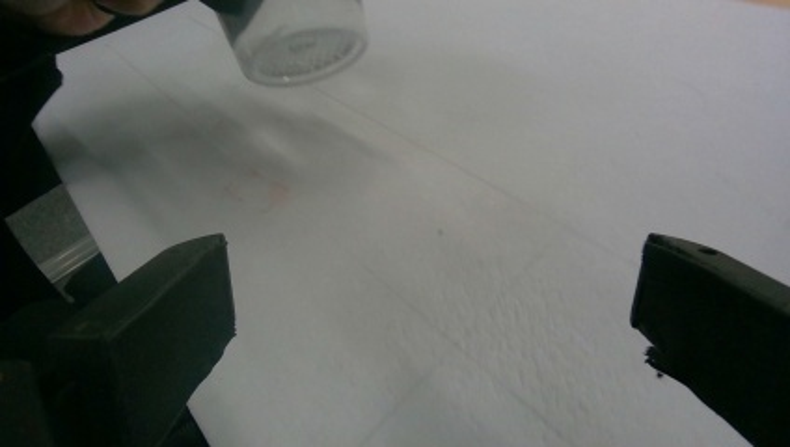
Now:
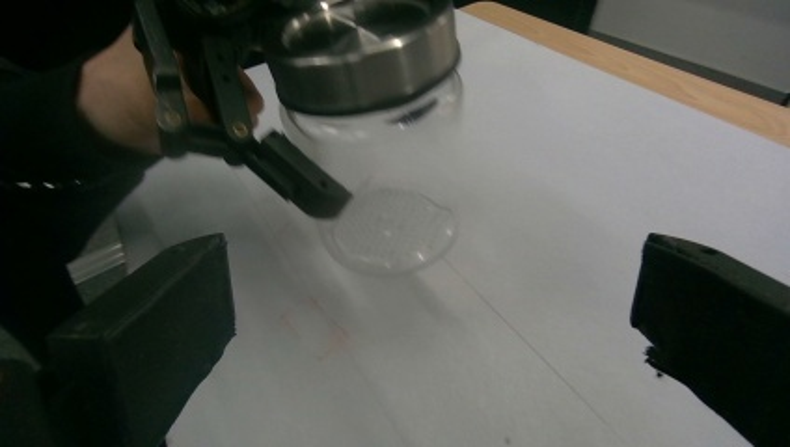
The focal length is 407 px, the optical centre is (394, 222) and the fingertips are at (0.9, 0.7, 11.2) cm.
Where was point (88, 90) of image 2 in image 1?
out of view
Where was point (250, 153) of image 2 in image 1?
out of view
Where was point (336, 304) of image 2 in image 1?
[276, 169]
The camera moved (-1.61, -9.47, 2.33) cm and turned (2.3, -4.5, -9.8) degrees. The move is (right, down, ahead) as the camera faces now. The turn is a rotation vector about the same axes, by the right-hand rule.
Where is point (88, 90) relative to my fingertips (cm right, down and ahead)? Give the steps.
In image 1: out of view, so can't triangulate
Depth ≈ 20.6 cm
Right of the camera ≈ -15.7 cm
Down from the camera ≈ -6.8 cm
Offset = (right, down, depth) − fingertips = (-15.7, -6.8, 20.6) − (0.9, 0.7, 11.2) = (-16.6, -7.5, 9.4) cm
Would the fingertips close on that exact spot? no
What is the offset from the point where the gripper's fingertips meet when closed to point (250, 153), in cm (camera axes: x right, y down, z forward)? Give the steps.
In image 1: out of view, so can't triangulate
Depth ≈ 15.7 cm
Right of the camera = (x − centre x) × depth / focal length = (250 − 394) × 15.7 / 407 = -5.6 cm
Down from the camera = (y − centre y) × depth / focal length = (153 − 222) × 15.7 / 407 = -2.7 cm
Offset = (right, down, depth) − fingertips = (-5.6, -2.7, 15.7) − (0.9, 0.7, 11.2) = (-6.5, -3.4, 4.5) cm
Would the fingertips close on that exact spot? no
